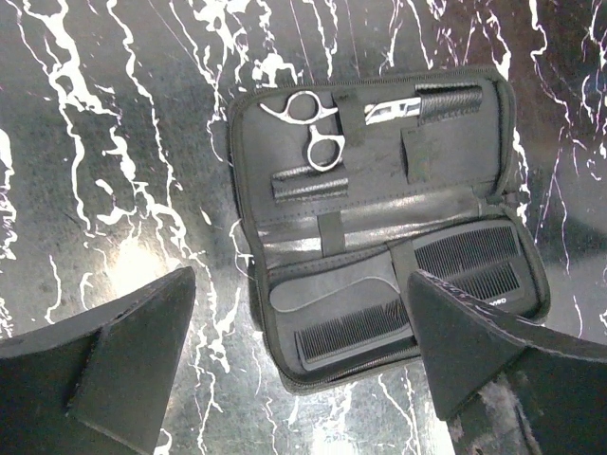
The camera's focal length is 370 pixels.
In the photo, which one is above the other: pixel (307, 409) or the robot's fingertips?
the robot's fingertips
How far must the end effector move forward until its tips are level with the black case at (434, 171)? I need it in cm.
14.1
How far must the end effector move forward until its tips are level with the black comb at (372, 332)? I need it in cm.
3.4
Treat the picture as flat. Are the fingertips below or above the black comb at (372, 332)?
above
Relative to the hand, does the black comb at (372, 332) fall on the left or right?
right
